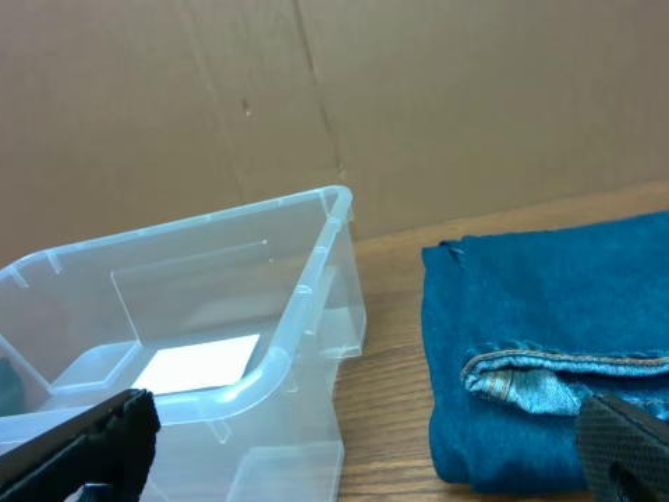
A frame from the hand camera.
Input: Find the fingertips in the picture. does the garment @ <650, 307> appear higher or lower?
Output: higher
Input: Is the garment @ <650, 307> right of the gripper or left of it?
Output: right
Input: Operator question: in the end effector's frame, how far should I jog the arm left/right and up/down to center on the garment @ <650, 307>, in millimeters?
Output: 189 millimeters right / 89 millimeters down
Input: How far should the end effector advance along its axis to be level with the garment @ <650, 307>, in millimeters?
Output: 187 millimeters
